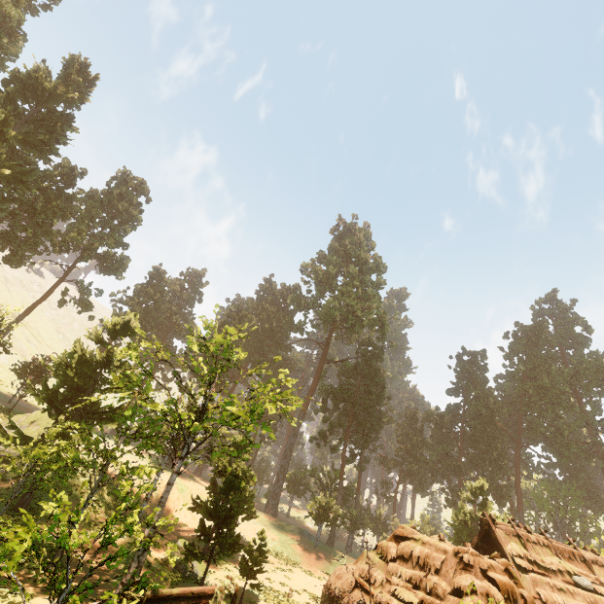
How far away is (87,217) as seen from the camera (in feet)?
127

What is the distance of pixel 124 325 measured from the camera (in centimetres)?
2448

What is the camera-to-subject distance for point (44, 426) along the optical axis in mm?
25079

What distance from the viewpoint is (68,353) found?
22.4 m

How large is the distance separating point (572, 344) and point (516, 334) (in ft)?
46.7

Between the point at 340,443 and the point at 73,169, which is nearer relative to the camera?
the point at 73,169

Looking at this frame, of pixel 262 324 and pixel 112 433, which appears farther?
pixel 262 324

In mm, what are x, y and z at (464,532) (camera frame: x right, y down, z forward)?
(15132, 21440, 29069)

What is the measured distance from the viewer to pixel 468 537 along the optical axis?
98.8ft

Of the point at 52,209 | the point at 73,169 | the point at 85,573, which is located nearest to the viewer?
the point at 85,573

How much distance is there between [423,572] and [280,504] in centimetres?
5633

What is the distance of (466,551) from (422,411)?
7300cm

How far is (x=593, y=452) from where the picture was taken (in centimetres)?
4768

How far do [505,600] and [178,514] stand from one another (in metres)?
31.4

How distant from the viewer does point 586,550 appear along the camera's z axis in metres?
17.0

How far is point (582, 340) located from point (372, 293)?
44.3 metres

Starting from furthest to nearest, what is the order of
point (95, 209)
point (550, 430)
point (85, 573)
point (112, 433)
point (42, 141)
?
point (550, 430) → point (112, 433) → point (95, 209) → point (42, 141) → point (85, 573)

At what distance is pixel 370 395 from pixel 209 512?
109 ft

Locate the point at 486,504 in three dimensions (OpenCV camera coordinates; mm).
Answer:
(18439, 20156, 31128)

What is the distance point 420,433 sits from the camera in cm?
5619

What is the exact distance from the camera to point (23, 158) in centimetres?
3024

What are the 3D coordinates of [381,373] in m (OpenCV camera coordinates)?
(15.96, 14.16, 62.18)
